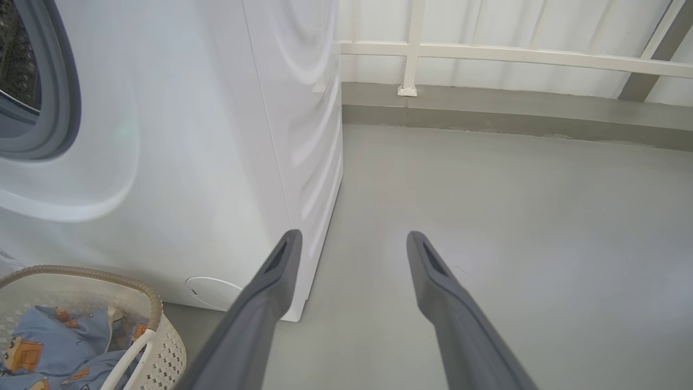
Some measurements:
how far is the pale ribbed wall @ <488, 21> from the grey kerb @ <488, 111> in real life ~0.308 m
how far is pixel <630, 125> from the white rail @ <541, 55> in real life ~0.354 m
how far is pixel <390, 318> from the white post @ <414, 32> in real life ~0.845 m
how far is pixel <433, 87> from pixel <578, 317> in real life ~0.883 m
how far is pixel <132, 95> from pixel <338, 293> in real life ~0.388 m
